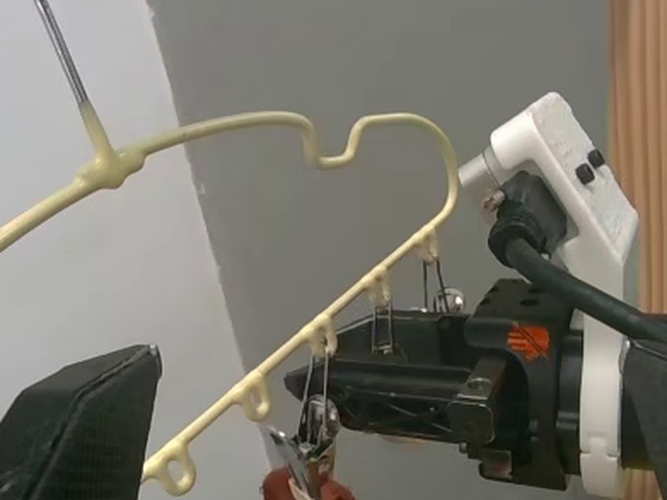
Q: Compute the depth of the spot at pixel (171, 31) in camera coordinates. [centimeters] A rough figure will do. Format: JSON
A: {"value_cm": 91}
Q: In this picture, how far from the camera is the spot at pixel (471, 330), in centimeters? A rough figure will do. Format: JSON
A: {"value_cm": 20}
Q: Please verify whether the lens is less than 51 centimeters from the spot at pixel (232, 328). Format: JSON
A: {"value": false}
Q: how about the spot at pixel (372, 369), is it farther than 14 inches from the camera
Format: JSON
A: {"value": false}
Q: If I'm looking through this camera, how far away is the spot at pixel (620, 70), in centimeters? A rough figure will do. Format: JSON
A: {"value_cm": 41}
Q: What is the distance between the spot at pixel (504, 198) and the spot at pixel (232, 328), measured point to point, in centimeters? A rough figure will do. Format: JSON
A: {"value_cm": 92}
